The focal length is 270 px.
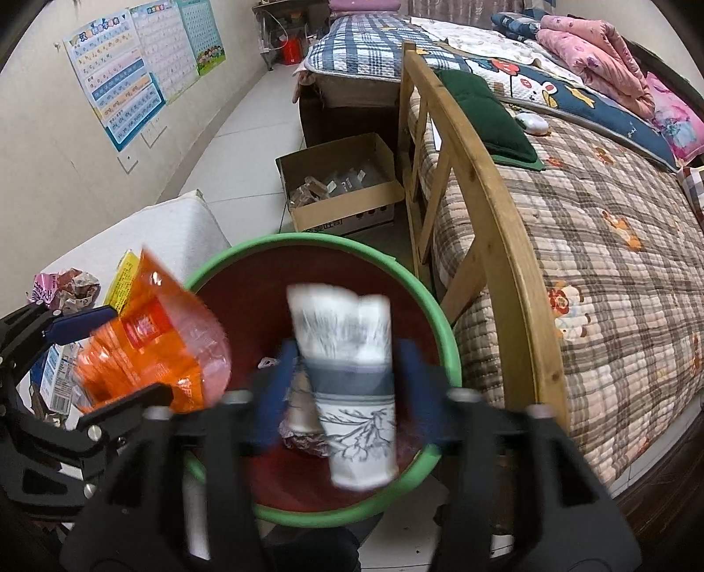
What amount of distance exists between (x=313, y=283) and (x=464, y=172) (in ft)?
0.61

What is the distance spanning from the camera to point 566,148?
1.392 ft

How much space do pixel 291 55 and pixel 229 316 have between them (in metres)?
2.70

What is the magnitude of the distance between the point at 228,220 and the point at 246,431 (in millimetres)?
1003

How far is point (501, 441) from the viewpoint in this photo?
62mm

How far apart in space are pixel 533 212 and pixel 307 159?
57.9 cm

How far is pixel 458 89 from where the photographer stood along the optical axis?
16.84 inches

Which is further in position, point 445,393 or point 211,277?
point 211,277

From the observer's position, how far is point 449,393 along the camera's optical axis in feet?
0.26

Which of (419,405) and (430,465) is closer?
(419,405)

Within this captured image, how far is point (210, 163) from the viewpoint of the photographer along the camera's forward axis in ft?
3.79

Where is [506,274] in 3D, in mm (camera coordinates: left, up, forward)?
(-105, 2, 161)

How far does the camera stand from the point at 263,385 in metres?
0.09

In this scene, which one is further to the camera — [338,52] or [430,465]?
[338,52]

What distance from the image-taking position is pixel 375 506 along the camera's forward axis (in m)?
0.12

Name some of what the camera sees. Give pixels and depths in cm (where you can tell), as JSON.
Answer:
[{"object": "flower-printed paper cup", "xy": [347, 335]}, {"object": "bin", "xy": [444, 325], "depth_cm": 18.1}]

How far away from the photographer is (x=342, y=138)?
679 millimetres

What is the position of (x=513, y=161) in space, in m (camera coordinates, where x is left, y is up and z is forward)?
(-0.286, 0.202, 0.382)
